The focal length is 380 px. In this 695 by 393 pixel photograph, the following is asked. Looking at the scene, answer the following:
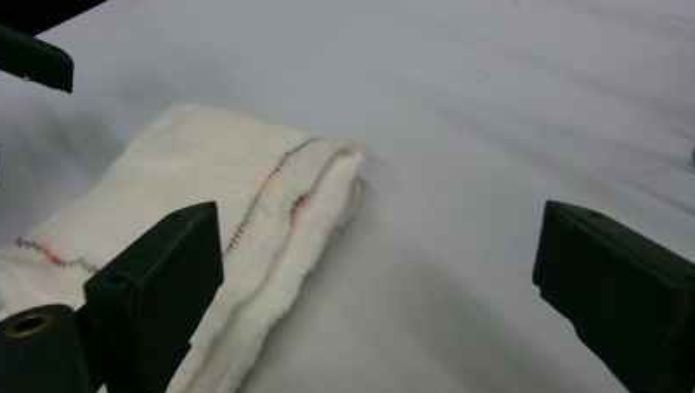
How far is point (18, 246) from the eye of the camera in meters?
0.187

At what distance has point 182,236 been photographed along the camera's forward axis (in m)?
0.076

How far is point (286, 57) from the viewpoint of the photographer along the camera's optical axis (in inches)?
10.35

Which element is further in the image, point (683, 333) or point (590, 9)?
point (590, 9)

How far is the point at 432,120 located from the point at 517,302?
4.04 inches

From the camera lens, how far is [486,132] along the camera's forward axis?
0.624 ft

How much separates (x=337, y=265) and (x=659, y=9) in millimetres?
239

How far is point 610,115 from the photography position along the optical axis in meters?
0.182

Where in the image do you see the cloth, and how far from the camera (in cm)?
(186,170), 19.1 cm

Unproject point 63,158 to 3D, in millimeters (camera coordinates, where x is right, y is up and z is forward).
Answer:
(-186, 25, 242)

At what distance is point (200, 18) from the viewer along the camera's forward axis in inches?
12.75

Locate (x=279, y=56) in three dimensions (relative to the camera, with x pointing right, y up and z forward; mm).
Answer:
(-48, 100, 266)

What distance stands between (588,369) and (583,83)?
0.144 m

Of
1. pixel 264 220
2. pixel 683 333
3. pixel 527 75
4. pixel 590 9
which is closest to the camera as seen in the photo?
pixel 683 333

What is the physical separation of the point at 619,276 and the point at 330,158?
125 mm

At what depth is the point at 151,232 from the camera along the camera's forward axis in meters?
0.078

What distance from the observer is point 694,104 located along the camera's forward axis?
17.6 centimetres
